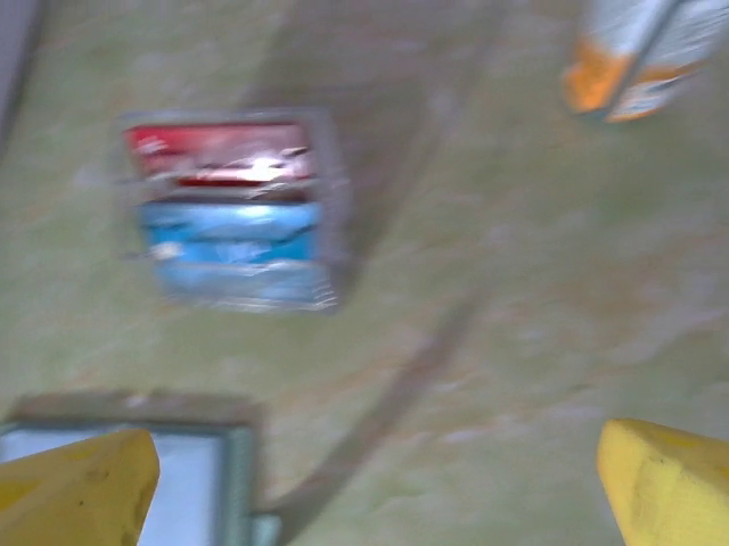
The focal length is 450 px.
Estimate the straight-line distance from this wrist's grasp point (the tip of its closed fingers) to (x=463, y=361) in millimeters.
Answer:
135

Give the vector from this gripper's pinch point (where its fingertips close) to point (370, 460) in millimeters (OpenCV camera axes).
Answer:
(0, 56, 126)

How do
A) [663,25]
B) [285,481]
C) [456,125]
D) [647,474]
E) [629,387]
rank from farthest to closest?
[456,125]
[285,481]
[629,387]
[663,25]
[647,474]

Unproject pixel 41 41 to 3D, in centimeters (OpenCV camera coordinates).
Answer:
(-23.4, -16.7, 31.5)

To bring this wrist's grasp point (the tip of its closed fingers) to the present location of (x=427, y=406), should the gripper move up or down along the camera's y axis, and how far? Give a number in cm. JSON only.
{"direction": "down", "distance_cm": 2.9}

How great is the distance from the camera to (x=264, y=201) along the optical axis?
0.202 meters

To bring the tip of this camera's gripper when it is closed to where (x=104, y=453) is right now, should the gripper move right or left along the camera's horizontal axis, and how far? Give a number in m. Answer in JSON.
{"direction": "left", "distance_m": 0.049}

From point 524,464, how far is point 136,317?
22.4 centimetres

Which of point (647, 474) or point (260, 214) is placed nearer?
point (647, 474)

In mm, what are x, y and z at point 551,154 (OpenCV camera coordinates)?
(97, -63, 232)

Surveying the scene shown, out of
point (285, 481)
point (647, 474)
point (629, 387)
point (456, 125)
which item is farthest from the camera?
point (456, 125)

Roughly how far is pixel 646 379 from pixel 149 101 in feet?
1.071

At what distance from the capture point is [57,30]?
314 mm

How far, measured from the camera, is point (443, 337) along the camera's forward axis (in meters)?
0.224

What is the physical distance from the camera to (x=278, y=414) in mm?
231

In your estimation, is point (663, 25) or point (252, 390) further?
point (252, 390)

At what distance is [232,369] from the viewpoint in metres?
0.241

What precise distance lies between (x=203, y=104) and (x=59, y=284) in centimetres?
14.4

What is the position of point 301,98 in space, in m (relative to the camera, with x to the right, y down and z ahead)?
(-0.040, -0.106, 0.266)

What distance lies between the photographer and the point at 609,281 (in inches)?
8.44

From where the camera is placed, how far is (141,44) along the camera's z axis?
0.298 meters

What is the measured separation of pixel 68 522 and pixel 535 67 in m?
0.270

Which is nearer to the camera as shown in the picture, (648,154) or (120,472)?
(120,472)

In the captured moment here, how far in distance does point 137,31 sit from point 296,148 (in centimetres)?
19.7

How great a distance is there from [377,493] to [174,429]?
0.113 metres

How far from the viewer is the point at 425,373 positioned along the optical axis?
0.728 ft

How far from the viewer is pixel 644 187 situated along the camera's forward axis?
220 millimetres
